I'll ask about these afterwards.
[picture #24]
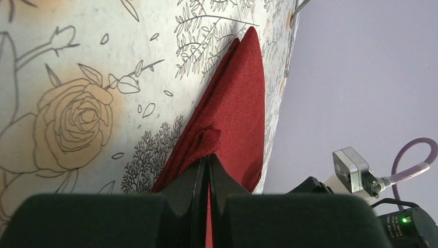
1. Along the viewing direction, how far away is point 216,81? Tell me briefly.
Roughly 159 millimetres from the viewpoint.
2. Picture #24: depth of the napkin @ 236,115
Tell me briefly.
183 millimetres or so.
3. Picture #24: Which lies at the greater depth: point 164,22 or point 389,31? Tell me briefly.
point 389,31
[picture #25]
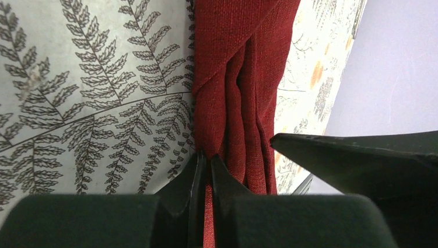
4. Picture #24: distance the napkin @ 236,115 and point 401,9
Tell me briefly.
About 701 millimetres.
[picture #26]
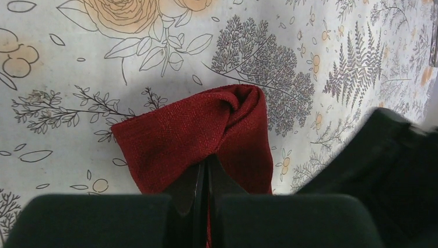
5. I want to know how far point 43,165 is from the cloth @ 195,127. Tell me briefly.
roughly 67 millimetres
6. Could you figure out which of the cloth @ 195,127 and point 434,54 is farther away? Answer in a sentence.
Point 434,54 is further away.
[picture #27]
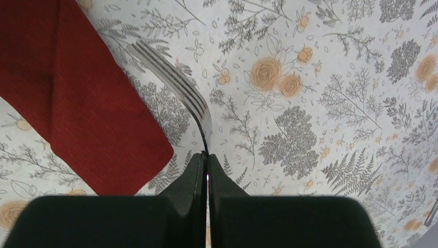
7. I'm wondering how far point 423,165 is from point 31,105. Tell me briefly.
About 662 millimetres.
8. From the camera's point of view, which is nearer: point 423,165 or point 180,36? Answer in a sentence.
Point 180,36 is closest.
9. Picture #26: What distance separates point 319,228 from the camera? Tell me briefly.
Close to 32 millimetres.
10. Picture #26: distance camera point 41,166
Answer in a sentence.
It's about 102 millimetres away.
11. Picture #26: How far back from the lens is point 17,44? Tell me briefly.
Maybe 89 millimetres.
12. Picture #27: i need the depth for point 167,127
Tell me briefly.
Maybe 270 millimetres.
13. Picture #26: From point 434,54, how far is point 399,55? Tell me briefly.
Approximately 227 millimetres.
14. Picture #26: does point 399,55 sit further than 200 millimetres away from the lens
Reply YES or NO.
YES
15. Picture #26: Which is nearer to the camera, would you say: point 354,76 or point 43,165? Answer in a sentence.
Point 43,165 is closest.
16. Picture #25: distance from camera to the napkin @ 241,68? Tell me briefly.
Depth: 140 millimetres.
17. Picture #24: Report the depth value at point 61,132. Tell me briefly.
Depth: 63 millimetres.
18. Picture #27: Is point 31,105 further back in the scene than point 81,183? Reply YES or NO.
NO
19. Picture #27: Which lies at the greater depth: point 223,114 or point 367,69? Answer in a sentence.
The more distant is point 367,69.
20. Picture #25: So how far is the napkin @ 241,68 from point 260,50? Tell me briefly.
Roughly 20 millimetres in a straight line.
